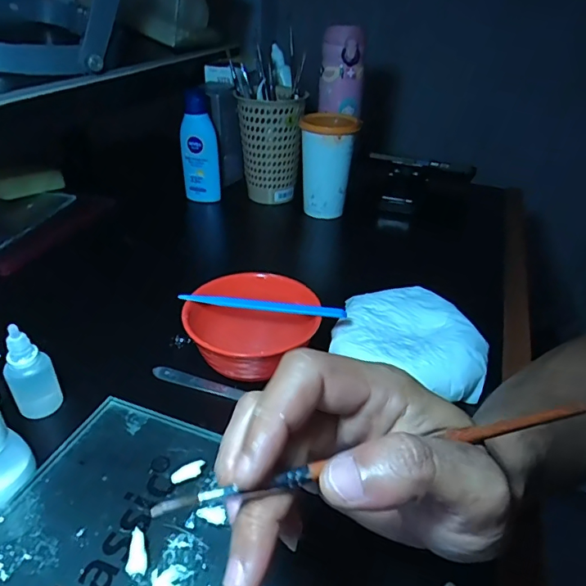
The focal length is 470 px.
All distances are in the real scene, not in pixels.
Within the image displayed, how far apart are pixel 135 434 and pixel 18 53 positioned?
409mm

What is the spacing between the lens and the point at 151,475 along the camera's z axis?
1.024ft

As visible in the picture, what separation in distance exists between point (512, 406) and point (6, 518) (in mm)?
310

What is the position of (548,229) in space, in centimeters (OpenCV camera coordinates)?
(57.7, -14.3, 107.1)

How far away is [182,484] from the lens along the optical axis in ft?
0.989

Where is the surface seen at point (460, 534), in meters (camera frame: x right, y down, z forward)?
(0.060, 0.087, 0.170)

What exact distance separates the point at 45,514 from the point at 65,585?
45 millimetres

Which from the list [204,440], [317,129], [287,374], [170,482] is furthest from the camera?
[317,129]

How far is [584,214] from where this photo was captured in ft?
3.375

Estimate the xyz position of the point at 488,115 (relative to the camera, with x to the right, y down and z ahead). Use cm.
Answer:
(45.7, -41.5, 111.1)

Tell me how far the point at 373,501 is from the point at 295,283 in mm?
278

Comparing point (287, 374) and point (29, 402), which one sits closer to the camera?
point (287, 374)

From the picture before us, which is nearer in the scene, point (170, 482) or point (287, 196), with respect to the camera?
point (170, 482)

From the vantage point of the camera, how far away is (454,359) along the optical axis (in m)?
0.365

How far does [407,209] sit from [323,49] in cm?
24.1

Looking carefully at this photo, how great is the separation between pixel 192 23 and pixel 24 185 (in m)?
0.339

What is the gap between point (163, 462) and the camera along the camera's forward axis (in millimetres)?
322

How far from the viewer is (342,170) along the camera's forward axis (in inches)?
24.39

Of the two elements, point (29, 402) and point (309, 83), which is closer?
point (29, 402)

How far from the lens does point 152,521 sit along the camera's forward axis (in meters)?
0.282

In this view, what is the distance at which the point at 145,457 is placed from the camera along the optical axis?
32.5cm

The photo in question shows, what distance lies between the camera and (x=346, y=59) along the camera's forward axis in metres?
0.622

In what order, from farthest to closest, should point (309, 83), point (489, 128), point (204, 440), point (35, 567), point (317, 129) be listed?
point (489, 128)
point (309, 83)
point (317, 129)
point (204, 440)
point (35, 567)
